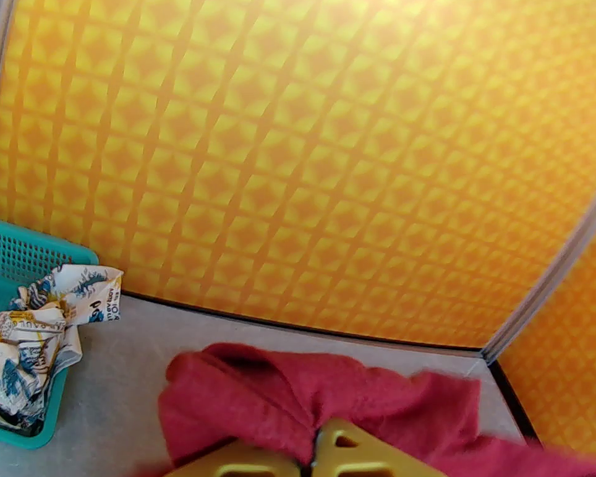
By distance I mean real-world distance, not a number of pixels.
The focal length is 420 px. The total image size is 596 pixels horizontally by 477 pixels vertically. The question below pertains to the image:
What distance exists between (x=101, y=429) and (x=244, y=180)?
0.421 m

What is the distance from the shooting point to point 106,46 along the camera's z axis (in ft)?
1.504

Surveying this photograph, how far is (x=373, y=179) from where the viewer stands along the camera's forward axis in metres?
0.657

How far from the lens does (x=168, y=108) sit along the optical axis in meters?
0.531

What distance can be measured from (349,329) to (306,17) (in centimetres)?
62.2

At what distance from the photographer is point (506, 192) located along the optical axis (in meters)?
0.719

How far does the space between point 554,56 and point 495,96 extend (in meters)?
0.151

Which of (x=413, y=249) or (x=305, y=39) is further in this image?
(x=413, y=249)

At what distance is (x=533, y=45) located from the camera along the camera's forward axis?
0.545 meters

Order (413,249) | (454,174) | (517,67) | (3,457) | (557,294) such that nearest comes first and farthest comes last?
(3,457), (517,67), (454,174), (413,249), (557,294)

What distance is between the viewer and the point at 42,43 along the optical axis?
0.430m

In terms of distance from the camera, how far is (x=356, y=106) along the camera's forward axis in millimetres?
578

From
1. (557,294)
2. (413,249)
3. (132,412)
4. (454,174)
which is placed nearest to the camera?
(132,412)

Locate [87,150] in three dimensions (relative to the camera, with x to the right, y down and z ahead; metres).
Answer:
(-0.309, -0.126, 0.541)

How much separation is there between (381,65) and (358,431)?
0.554 metres

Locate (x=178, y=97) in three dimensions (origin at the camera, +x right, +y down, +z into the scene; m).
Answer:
(-0.162, -0.190, 0.524)

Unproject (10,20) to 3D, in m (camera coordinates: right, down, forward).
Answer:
(-0.394, -0.293, 0.392)

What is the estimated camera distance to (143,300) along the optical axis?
27.09 inches

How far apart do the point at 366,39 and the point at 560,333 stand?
808mm

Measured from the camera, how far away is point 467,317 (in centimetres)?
92.7

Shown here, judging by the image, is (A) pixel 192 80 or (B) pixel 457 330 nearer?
(A) pixel 192 80

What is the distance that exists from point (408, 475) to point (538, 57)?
2.358ft

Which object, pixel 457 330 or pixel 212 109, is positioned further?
pixel 457 330
